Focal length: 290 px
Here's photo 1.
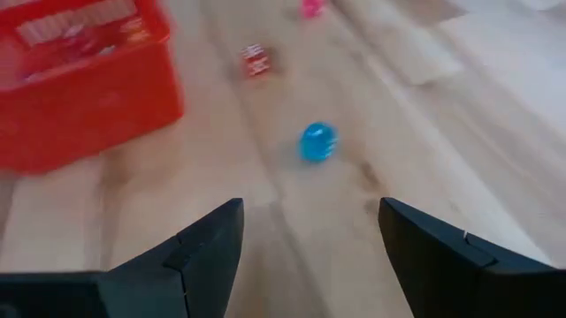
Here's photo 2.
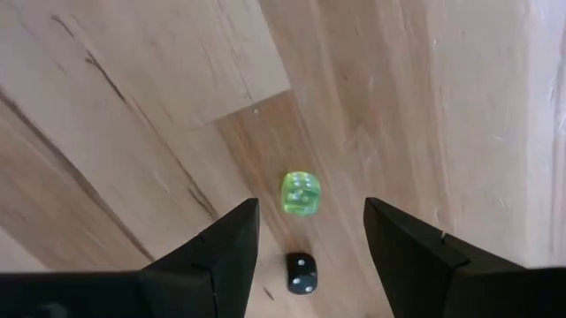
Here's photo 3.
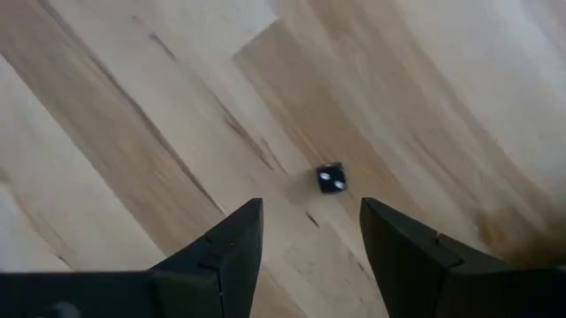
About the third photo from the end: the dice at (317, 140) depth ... 6in
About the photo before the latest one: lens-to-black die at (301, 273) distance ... 5in
